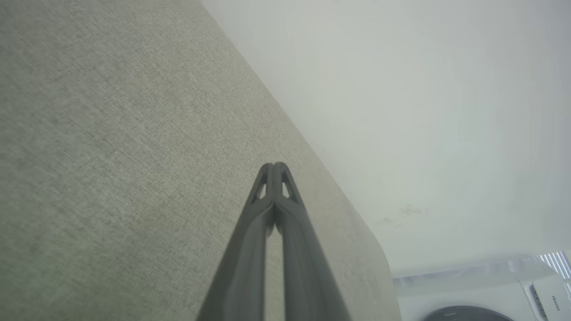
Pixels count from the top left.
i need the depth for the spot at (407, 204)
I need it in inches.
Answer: about 32.3 inches
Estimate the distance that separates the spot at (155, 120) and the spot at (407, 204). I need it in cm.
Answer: about 88.9 centimetres
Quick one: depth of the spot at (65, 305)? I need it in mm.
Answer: about 102 millimetres
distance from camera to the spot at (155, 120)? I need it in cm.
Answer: about 18.0 centimetres
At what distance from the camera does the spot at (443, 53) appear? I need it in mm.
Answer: about 512 millimetres
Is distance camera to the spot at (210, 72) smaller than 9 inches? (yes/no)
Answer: no
